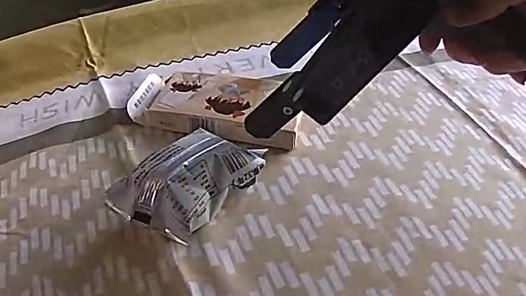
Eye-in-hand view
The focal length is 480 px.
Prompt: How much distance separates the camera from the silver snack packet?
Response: ~23.9 centimetres

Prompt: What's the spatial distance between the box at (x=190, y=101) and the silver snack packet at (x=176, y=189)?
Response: ~9.7 centimetres

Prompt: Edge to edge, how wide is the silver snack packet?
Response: ~4.6 centimetres

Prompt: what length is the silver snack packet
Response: ~6.8 centimetres

